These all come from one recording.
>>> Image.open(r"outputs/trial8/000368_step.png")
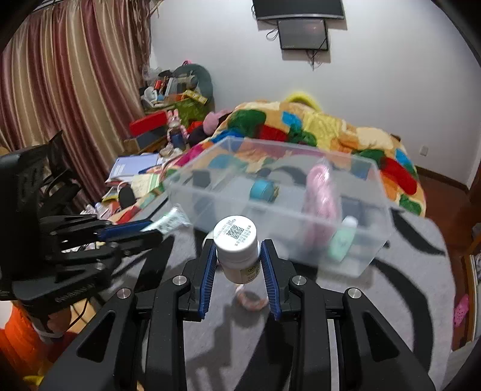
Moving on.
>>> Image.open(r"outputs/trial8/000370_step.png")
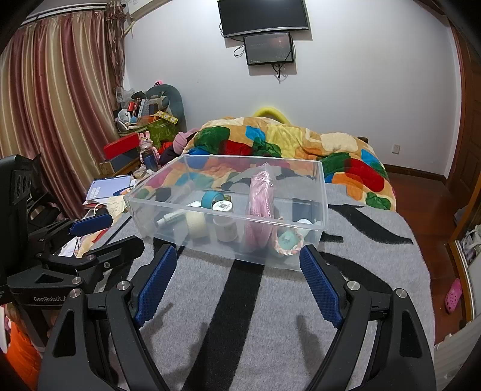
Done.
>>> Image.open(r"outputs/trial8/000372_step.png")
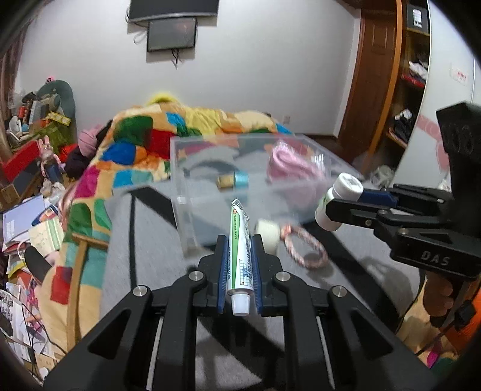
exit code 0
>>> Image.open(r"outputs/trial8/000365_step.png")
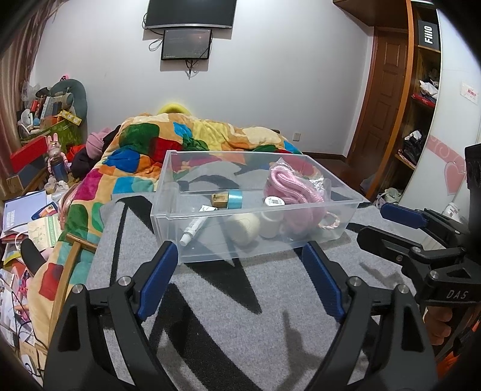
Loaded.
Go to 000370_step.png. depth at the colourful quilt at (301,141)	76.6 centimeters.
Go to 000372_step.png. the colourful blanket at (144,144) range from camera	58.7 centimeters.
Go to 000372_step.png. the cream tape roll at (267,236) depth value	18.2 centimeters.
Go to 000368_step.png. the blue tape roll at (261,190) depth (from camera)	24.9 centimeters.
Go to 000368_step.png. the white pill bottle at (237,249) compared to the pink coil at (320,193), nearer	The white pill bottle.
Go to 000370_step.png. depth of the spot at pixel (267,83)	138.7 centimeters.
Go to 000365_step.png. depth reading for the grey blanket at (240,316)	14.6 centimeters.
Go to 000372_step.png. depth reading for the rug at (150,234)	20.8 centimeters.
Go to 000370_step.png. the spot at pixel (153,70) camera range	153.8 centimeters.
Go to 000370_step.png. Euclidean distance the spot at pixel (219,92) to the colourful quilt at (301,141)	119.6 centimeters.
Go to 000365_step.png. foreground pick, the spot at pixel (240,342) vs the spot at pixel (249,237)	The spot at pixel (240,342).
